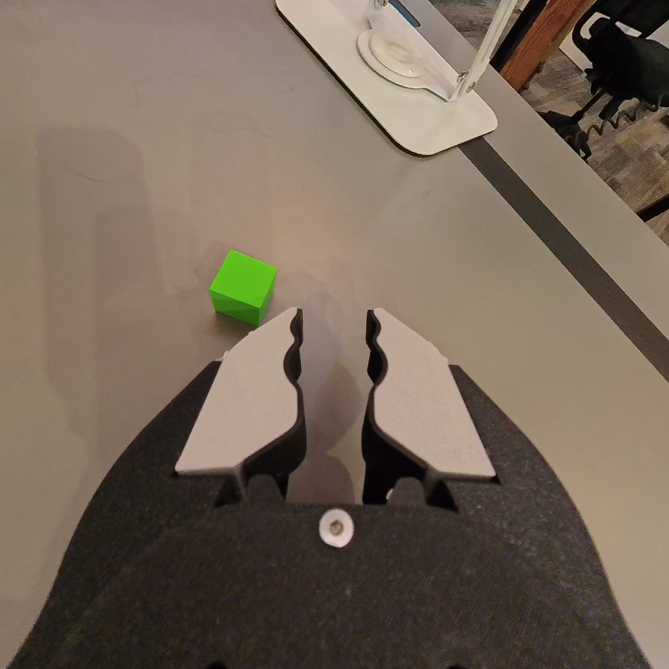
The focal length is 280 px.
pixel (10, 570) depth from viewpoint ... 10 centimeters
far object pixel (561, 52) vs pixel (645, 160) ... pixel (561, 52)
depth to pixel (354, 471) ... 15 centimeters
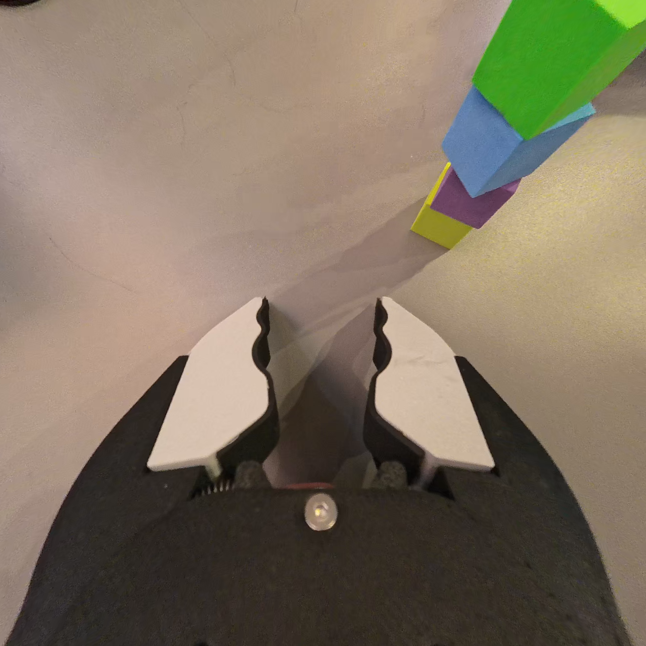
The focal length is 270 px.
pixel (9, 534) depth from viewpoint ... 13 centimeters
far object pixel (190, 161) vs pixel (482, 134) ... pixel (190, 161)
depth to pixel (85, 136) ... 16 centimeters
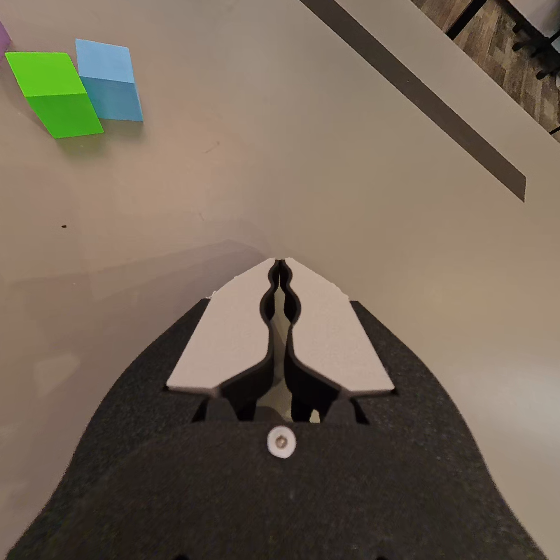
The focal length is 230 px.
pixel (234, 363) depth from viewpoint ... 7 centimeters
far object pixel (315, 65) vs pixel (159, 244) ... pixel (315, 65)
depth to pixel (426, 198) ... 23 centimeters
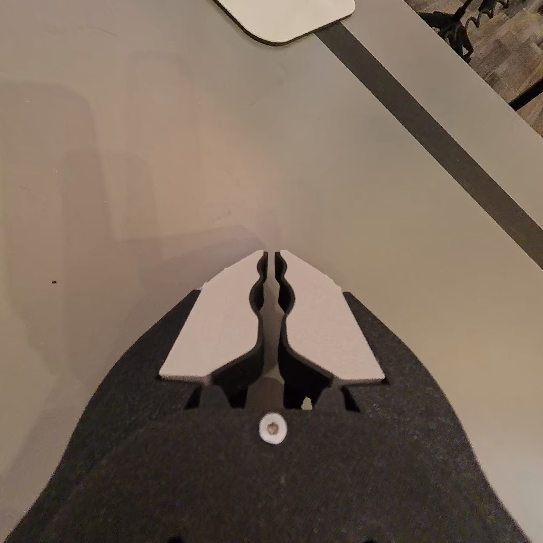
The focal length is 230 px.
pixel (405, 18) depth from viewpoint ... 29 centimeters
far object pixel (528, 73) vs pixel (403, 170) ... pixel (528, 73)
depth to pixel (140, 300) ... 13 centimeters
